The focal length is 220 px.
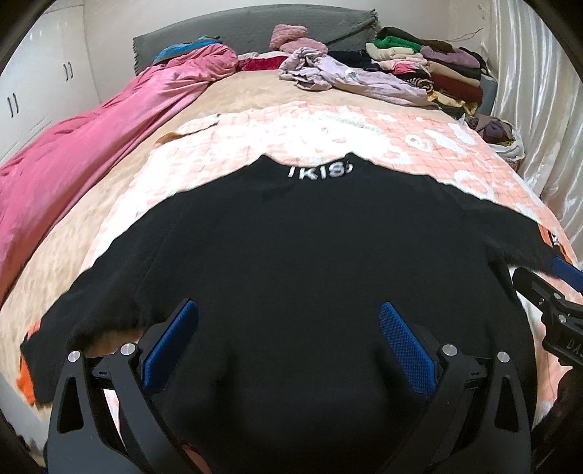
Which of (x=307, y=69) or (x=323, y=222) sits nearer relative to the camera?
(x=323, y=222)

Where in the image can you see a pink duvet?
(91, 146)

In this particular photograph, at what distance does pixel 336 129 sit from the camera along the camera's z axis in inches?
16.38

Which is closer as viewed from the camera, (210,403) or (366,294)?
(210,403)

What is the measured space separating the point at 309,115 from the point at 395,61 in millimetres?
1352

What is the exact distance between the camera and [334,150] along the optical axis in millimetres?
359

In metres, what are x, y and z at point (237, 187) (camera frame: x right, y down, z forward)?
(-0.062, -0.062, 0.260)

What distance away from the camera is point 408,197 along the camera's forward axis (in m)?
0.26

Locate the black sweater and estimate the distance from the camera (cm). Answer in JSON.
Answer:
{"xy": [291, 273], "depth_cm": 18.8}

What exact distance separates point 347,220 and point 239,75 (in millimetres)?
1373

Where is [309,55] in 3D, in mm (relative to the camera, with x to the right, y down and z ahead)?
(93, -854, 776)

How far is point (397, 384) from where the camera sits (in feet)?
0.41

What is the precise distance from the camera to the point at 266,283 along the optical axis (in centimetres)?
18.1

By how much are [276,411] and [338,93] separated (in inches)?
34.13

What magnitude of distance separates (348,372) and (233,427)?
91 mm

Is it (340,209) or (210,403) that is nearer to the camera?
(210,403)

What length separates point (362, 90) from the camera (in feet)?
2.16

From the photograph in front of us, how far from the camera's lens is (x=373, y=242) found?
20.9 centimetres

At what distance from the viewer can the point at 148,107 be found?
0.50 m
